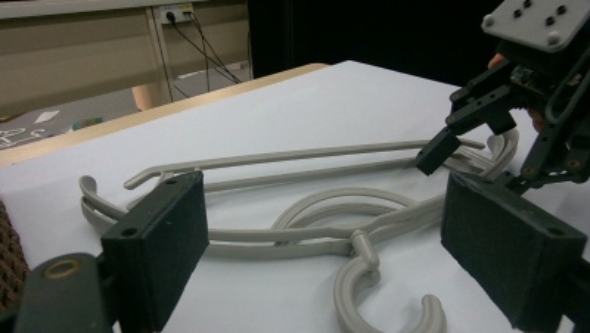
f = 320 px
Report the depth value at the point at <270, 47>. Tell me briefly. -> Estimated at 155.2 cm.
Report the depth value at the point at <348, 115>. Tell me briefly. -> Estimated at 45.9 cm.
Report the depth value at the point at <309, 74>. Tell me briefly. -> Estimated at 62.3 cm.
